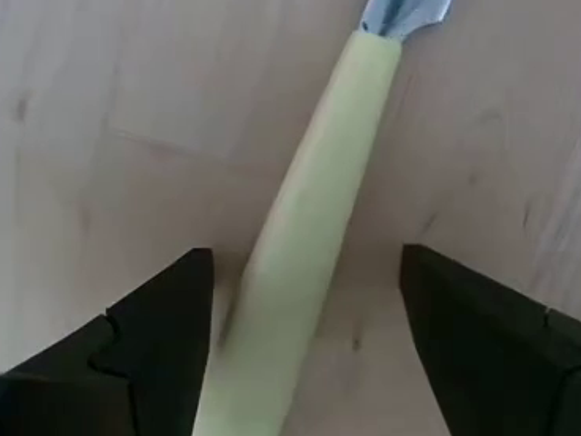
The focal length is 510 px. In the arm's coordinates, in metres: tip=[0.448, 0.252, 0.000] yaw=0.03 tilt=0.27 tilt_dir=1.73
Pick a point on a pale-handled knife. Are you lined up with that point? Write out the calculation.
Pale-handled knife: at (302, 215)
Spot straight below the gripper: (302, 263)
Error right in the image ≈ 0.000 m
Error up in the image ≈ 0.011 m
Image right, in the arm's axes = (cos(yaw), sin(yaw)) = (cos(0.03), sin(0.03)) = (1.000, 0.030)
Image up, in the arm's axes = (-sin(yaw), cos(yaw)) = (-0.030, 1.000)
Move = error right * image right + error up * image up = 0.000 * (1.000, 0.030) + 0.011 * (-0.030, 1.000) = (0.000, 0.011) m
Goal = tip + move = (0.448, 0.252) + (0.000, 0.011) = (0.448, 0.263) m
Distance to move = sqrt(0.000^2 + 0.011^2) = 0.011 m
Lined up (within 0.02 m)? 0.011 < 0.02, so yes
